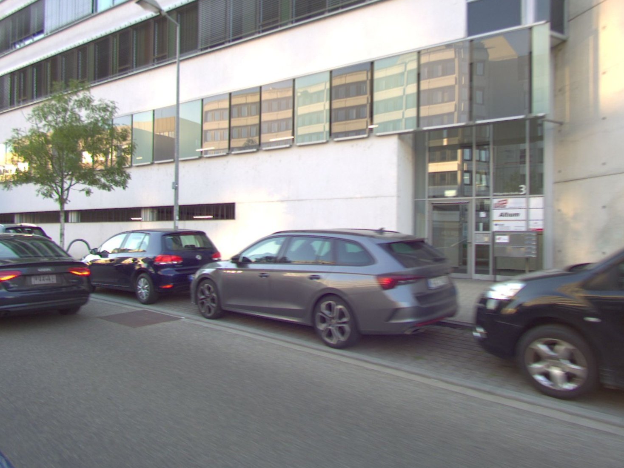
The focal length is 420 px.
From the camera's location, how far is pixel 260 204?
1445 cm

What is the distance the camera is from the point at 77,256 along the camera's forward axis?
628 centimetres

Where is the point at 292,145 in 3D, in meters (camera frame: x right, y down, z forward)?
(-0.63, -2.79, 13.74)

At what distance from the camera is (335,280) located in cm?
518

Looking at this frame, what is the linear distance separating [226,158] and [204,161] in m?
1.13

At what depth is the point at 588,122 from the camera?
399 inches

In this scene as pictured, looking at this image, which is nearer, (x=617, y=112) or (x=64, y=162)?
(x=617, y=112)

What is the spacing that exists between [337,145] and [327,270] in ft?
27.0

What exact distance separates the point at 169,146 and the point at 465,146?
11064 mm

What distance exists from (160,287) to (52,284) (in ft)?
7.76

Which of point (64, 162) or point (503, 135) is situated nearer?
point (64, 162)

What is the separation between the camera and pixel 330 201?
1302 centimetres

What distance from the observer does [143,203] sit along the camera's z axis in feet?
58.0

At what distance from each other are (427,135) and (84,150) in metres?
10.8

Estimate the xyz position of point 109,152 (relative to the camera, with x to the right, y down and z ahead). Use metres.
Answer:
(-6.25, -2.45, 13.13)

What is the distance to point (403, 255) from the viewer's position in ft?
16.6

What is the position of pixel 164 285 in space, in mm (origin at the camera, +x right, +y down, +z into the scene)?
(-2804, 949, 8100)

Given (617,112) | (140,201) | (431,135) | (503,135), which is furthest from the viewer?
(140,201)

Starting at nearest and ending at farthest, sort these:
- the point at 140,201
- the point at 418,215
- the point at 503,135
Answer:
the point at 418,215
the point at 503,135
the point at 140,201

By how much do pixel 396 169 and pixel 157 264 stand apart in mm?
6949

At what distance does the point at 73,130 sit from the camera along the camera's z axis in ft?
38.5

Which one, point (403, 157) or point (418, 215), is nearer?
point (403, 157)

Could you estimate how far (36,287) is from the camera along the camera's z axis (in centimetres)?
572
